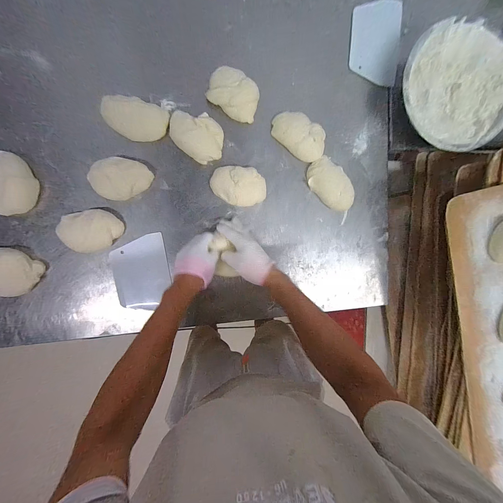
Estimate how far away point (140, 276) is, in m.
0.528
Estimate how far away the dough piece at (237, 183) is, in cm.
51.8
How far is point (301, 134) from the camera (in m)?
0.505
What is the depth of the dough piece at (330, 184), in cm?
54.2
